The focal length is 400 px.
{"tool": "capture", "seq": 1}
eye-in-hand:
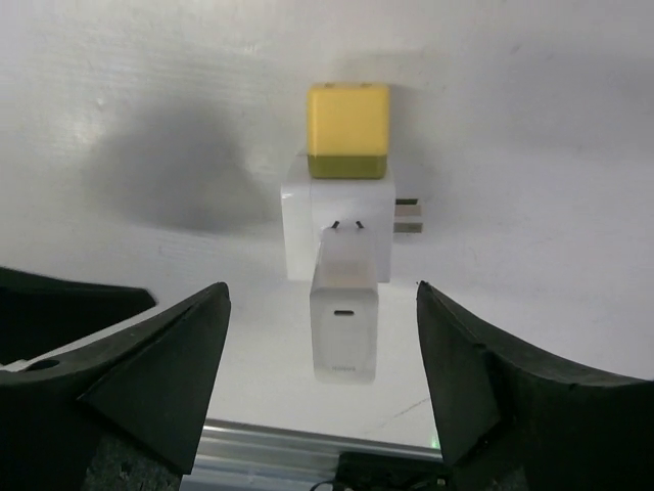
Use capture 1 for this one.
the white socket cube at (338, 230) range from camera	21 cm
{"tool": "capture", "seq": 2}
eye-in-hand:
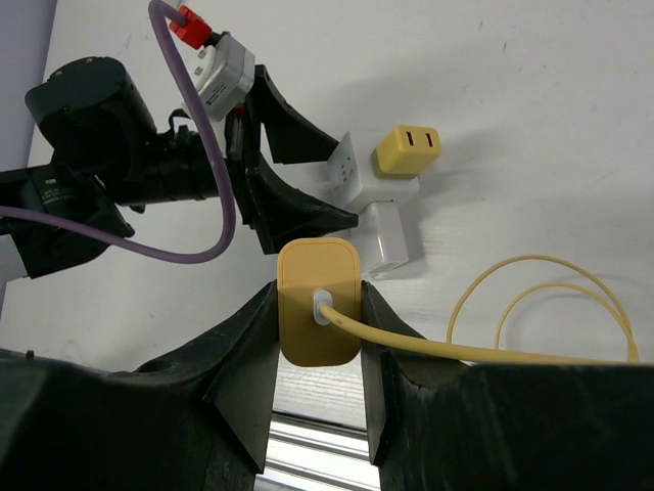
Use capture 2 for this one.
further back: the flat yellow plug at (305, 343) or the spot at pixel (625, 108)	the spot at pixel (625, 108)
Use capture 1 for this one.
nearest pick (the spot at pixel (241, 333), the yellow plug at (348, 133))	the yellow plug at (348, 133)
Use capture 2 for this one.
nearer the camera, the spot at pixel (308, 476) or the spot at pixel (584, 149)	the spot at pixel (584, 149)
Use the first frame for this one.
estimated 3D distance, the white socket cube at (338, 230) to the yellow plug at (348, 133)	5 cm
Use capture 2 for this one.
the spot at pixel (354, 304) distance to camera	14 cm
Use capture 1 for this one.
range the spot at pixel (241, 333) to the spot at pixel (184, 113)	17 cm
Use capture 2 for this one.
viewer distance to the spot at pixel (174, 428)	6 cm
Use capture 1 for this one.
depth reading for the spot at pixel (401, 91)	23 cm
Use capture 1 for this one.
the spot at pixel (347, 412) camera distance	37 cm
